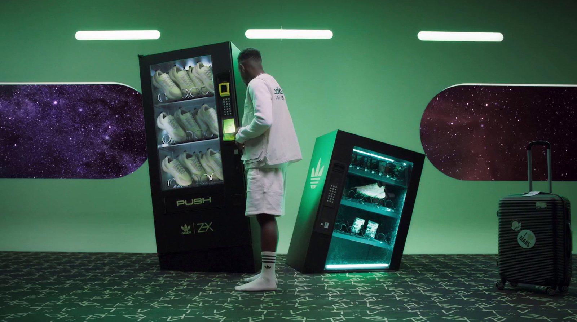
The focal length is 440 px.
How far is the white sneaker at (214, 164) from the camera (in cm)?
424.2
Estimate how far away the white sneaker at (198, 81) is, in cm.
425.0
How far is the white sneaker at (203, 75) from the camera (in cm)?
419.1
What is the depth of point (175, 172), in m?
4.270
